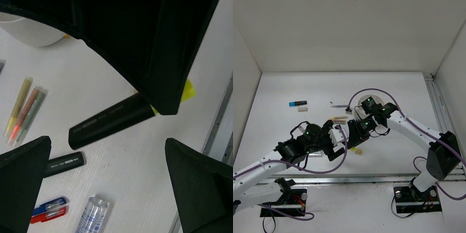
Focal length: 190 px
is the white organizer @ <33, 31> on the gripper's right side
Yes or no?
No
Tell me how much farther the gripper must advance to line up with the white organizer @ <33, 31>.
Close to 8.5 inches.
